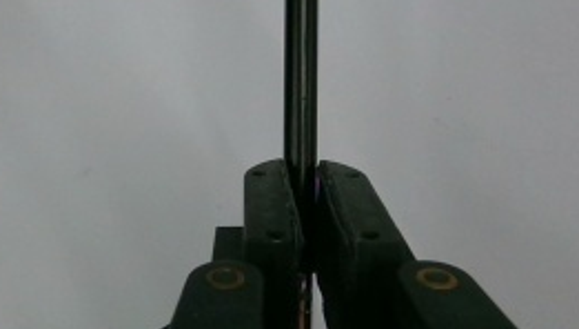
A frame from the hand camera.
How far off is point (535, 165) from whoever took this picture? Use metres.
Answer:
0.182
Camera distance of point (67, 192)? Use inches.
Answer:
7.0
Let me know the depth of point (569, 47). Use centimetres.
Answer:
18.8
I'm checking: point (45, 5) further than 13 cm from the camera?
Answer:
Yes.
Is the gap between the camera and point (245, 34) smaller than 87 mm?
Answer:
No.
